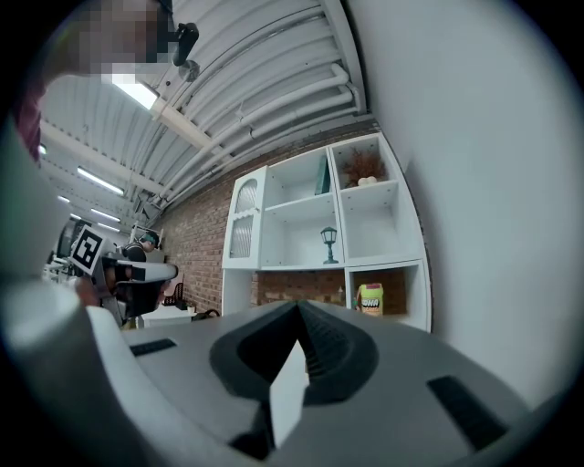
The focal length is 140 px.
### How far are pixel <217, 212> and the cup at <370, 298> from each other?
172.5 cm

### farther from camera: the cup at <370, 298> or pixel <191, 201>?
Pixel <191, 201>

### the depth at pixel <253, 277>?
105.1 cm

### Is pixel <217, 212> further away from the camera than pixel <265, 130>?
Yep

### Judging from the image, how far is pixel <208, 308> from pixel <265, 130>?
190.1 cm

